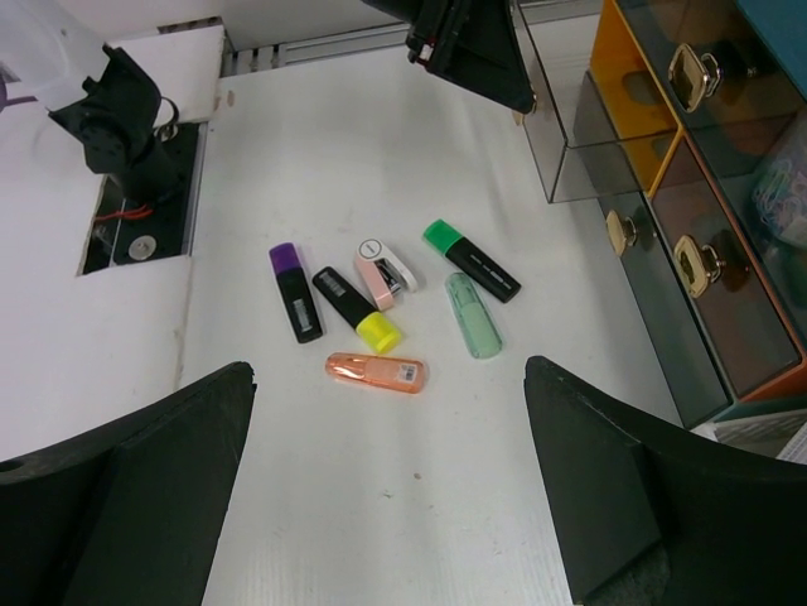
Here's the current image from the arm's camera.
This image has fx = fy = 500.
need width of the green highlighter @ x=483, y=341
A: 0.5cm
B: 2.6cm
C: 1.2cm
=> B
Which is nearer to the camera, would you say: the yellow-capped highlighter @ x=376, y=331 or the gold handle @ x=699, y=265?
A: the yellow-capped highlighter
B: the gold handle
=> B
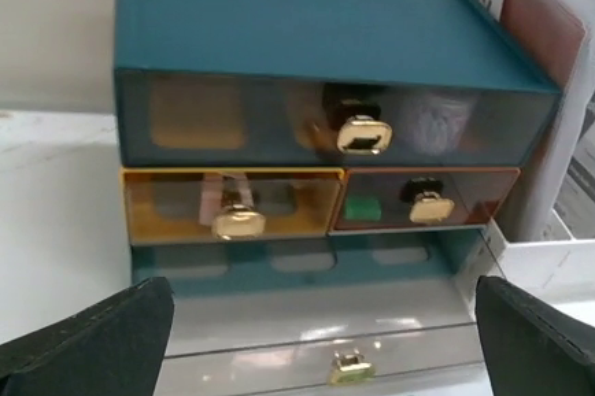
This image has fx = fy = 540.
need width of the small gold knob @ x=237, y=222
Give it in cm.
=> 2.6cm.
